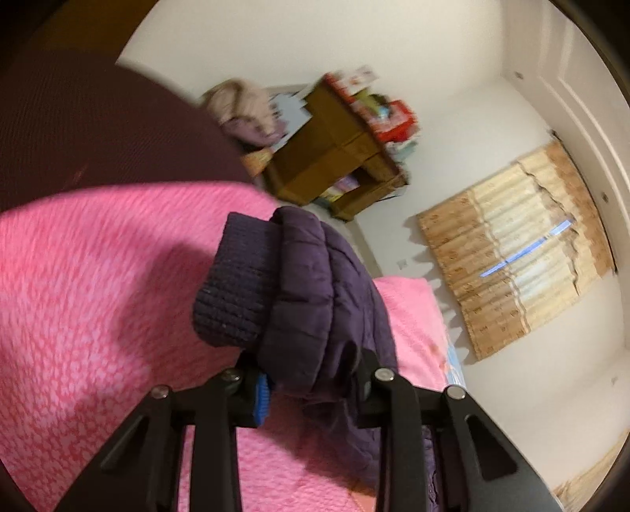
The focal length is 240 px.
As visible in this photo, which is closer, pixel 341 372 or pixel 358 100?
pixel 341 372

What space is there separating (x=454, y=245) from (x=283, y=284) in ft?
6.881

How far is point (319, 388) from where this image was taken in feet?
0.282

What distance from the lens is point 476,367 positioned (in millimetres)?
1654

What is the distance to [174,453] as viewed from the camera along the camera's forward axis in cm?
4.6

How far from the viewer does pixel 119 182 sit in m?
0.121

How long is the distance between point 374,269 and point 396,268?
8.33 inches

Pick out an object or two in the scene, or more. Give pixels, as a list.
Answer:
- pink blanket (99, 295)
- dark headboard (99, 130)

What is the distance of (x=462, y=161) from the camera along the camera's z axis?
5.543ft

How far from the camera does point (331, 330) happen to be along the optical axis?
8.7 cm

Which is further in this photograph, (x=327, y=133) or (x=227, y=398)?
(x=327, y=133)

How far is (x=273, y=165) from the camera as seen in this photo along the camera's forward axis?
142.6 centimetres

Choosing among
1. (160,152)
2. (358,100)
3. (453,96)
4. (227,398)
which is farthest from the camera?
(453,96)

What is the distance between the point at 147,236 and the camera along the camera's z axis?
5.00 inches

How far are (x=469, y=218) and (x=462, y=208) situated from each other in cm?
10.8

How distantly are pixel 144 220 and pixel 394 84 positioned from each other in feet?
6.607

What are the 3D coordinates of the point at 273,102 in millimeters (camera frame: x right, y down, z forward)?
(-220, -1091, 1270)

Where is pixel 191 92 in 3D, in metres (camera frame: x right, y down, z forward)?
(-0.645, -0.991, 0.947)
